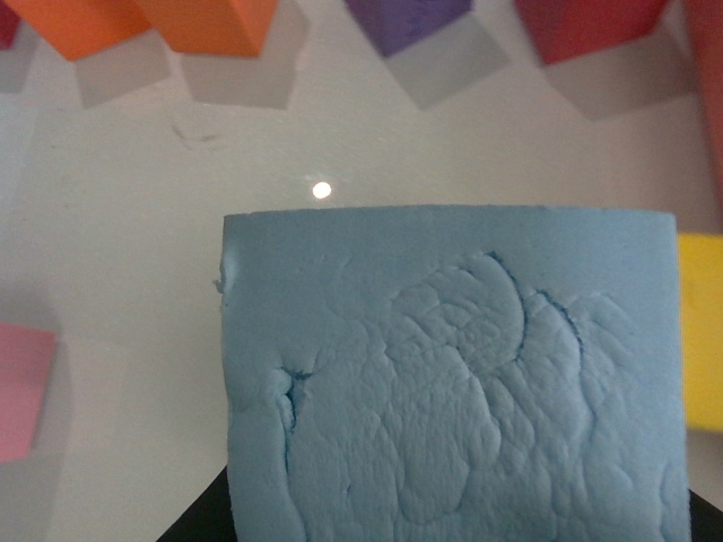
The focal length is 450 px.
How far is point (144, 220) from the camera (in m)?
0.255
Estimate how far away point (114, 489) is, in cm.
21.9
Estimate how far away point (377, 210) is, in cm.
6.2
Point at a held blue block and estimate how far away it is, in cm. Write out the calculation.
Pixel: (452, 373)
Edges: (224, 373), (680, 373)
Apparent size = 680 - 224 = 456 px
Actual size ≈ 6.0 cm
Distance = focal length × actual size / apparent size = 450 × 6.0 / 456 = 5.9 cm
